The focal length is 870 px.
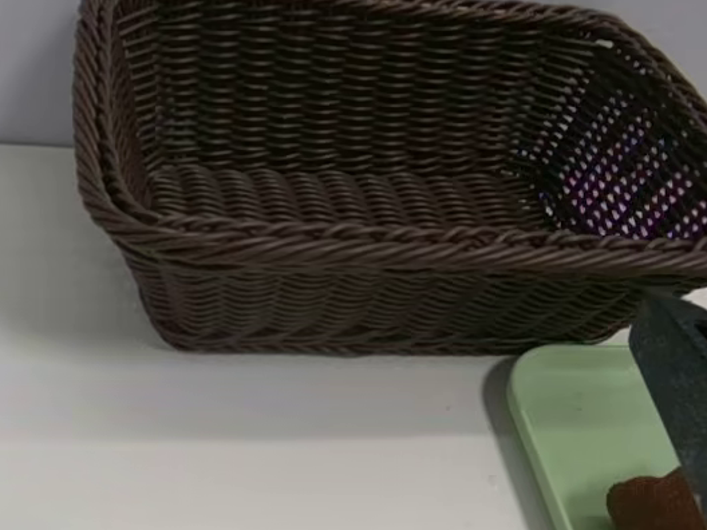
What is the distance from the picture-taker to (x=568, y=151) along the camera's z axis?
1.686 ft

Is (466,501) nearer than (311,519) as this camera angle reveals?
No

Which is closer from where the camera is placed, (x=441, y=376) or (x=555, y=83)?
(x=441, y=376)

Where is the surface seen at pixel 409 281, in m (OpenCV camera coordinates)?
(0.022, 0.007, 0.358)

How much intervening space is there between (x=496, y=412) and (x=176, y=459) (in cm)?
15.1

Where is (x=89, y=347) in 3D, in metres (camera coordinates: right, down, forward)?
(-0.121, 0.038, 0.382)

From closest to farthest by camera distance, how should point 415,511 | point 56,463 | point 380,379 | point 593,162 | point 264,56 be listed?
point 56,463
point 415,511
point 380,379
point 264,56
point 593,162

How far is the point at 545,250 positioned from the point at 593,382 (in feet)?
0.386

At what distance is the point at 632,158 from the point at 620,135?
0.017 metres

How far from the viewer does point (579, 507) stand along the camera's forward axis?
0.371 metres

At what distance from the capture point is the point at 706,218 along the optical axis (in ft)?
1.367

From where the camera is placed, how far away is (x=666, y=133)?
45.6 centimetres

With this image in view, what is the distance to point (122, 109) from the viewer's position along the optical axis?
42.2 cm

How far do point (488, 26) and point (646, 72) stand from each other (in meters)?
0.084

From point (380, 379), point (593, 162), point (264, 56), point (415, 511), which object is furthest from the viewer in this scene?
point (593, 162)

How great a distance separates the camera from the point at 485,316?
1.301 ft

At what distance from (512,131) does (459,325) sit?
0.554 feet

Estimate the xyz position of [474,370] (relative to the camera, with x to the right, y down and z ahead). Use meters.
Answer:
(0.057, 0.052, 0.426)

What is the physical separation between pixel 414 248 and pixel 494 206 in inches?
7.75

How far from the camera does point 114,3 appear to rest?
41.5 centimetres

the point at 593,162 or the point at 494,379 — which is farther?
the point at 593,162

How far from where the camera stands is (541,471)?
14.67 inches

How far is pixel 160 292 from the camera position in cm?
35.5
